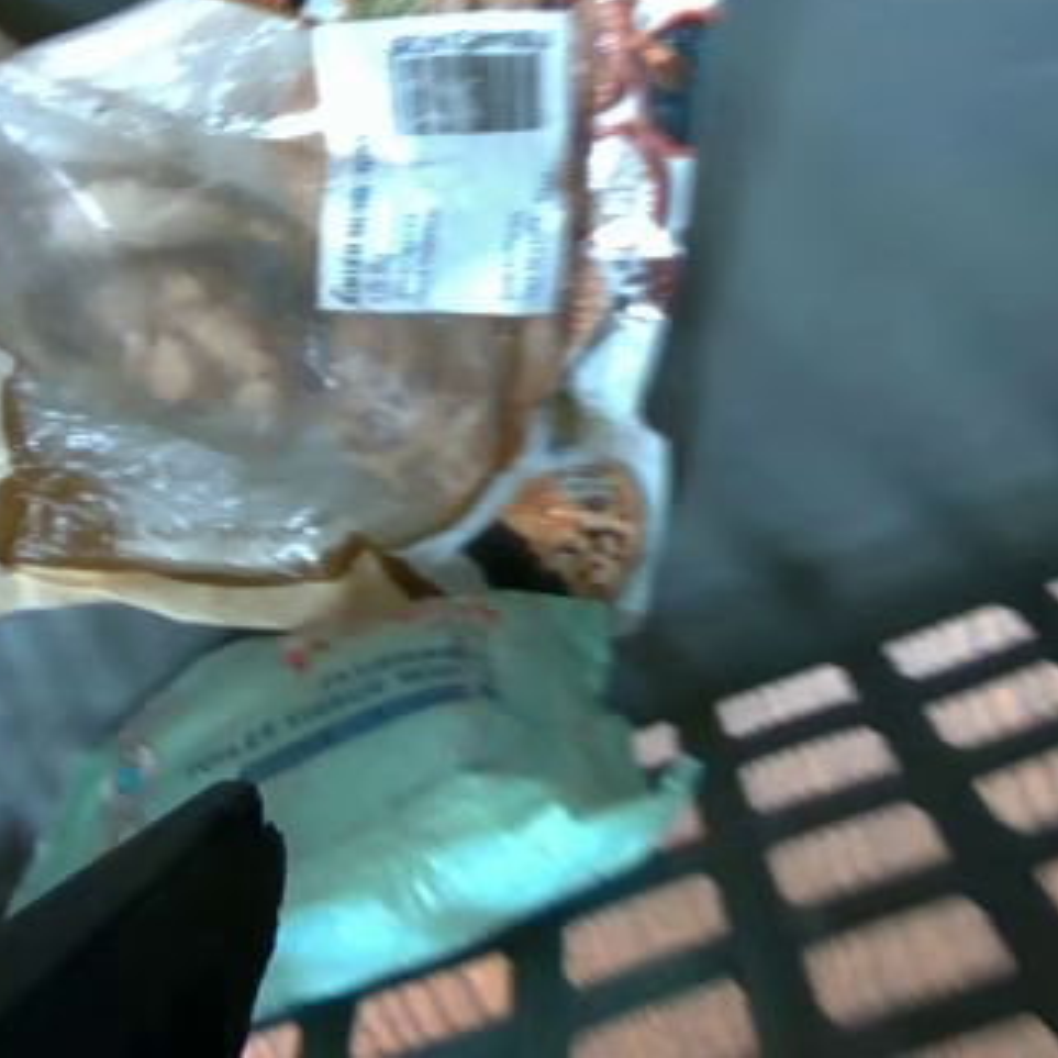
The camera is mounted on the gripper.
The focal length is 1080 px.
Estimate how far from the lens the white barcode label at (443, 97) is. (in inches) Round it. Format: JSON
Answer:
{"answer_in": 6}
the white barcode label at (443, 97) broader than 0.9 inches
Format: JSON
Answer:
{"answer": true}
